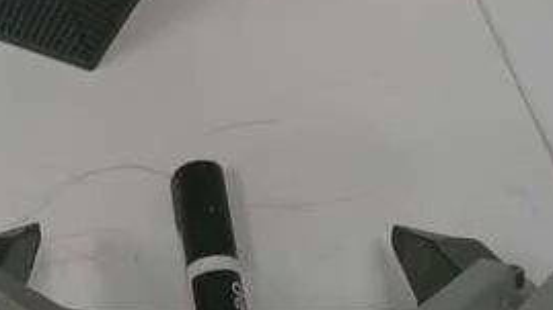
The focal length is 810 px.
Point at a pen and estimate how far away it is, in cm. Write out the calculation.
Position in the image: (202, 216)
Endpoints: (183, 242), (232, 234)
Apparent size = sqrt((232 - 183)^2 + (242 - 234)^2) = 50 px
Physical size: about 1.4 cm
Depth = focal length * physical size / apparent size = 810 * 1.4 / 50 = 22.7 cm
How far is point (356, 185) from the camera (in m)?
0.239
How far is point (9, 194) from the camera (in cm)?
24.7
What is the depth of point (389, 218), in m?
0.232
